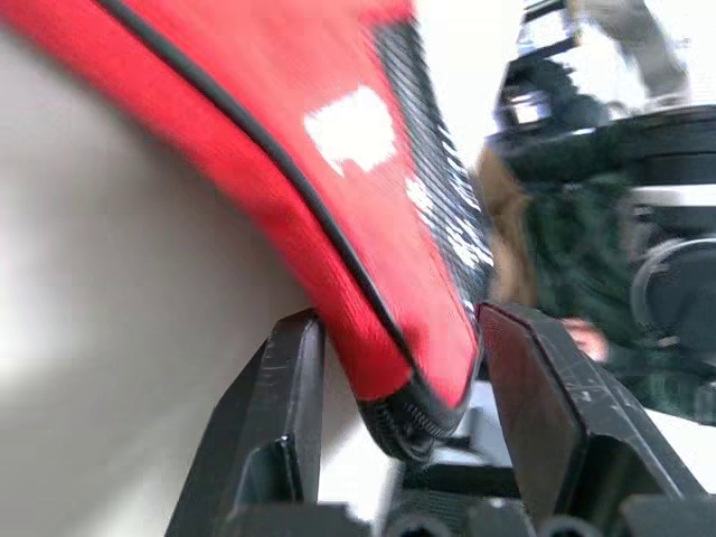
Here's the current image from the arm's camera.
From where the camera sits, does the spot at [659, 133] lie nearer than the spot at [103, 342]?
no
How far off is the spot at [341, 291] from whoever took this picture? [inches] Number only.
3.2
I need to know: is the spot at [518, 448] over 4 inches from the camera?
no
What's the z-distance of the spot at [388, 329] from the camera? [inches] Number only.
3.5
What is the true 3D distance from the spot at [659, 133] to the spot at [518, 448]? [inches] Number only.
8.6
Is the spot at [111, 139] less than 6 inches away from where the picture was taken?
yes
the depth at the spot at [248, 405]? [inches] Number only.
2.7
